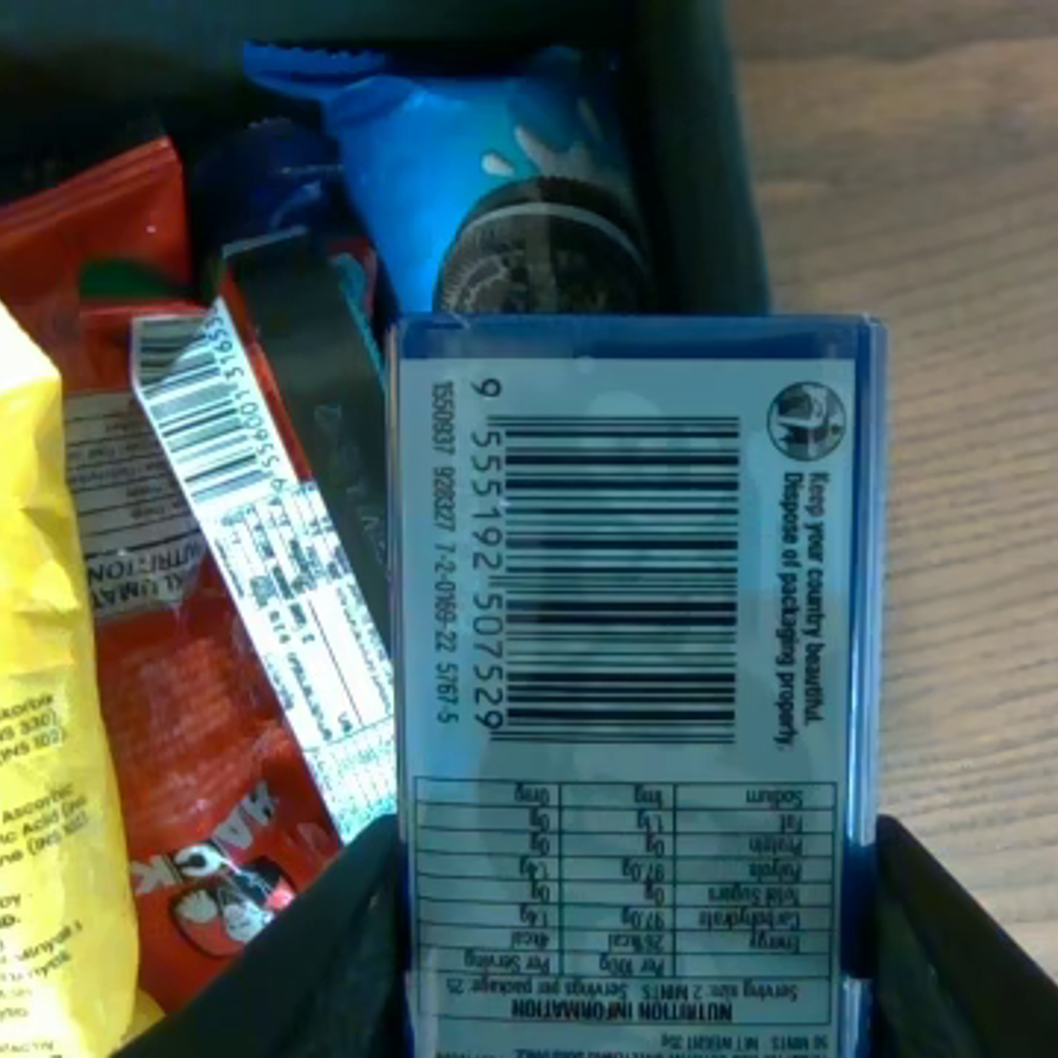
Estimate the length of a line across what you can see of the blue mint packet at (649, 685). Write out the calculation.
True size ≈ 3.9 cm
Edge pixels: (398, 692), (879, 680)
Size in the image = √((879 - 398)² + (692 - 680)²) = 481 px
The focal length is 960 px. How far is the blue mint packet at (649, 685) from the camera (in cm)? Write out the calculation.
Distance from the camera = focal length · true size / size in the image = 960 · 3.9 / 481 = 7.8 cm
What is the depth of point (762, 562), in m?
0.076
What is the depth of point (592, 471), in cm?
7.5
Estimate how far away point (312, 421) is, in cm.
12.8
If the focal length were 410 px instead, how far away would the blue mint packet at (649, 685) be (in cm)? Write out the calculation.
Distance from the camera = focal length · true size / size in the image = 410 · 3.9 / 481 = 3.3 cm
